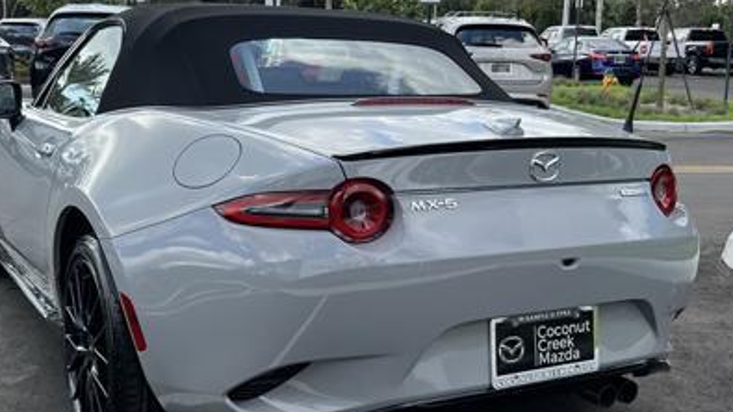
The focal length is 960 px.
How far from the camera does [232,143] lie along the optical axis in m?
2.83

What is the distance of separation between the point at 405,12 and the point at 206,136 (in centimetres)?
2600

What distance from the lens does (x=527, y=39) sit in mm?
15154

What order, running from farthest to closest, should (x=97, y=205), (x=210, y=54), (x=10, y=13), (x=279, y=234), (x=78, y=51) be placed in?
(x=10, y=13) → (x=78, y=51) → (x=210, y=54) → (x=97, y=205) → (x=279, y=234)

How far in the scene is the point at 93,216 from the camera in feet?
10.1

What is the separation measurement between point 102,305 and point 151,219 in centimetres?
35

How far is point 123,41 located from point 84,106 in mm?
315

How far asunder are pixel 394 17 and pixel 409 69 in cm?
48

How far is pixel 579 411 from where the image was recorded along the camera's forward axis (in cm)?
381

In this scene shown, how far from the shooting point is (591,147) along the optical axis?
3056mm

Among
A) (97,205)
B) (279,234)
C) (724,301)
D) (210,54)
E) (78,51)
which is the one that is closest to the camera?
(279,234)

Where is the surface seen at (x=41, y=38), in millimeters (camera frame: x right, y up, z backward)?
(-5012, 2594, -14557)

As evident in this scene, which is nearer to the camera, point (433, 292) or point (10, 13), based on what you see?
point (433, 292)

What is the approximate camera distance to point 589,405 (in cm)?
388

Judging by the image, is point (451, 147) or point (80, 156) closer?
point (451, 147)

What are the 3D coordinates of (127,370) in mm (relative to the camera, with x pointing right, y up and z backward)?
(-727, -499, -2877)

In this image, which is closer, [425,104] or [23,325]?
[425,104]

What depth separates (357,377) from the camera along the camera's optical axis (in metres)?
2.64

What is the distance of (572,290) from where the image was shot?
2.89 m

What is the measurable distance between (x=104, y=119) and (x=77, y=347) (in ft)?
2.74

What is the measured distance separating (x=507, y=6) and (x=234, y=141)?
38295mm

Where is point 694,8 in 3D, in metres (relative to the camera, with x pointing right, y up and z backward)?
(6.42, 3.87, -19.19)

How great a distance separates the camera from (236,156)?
9.10ft
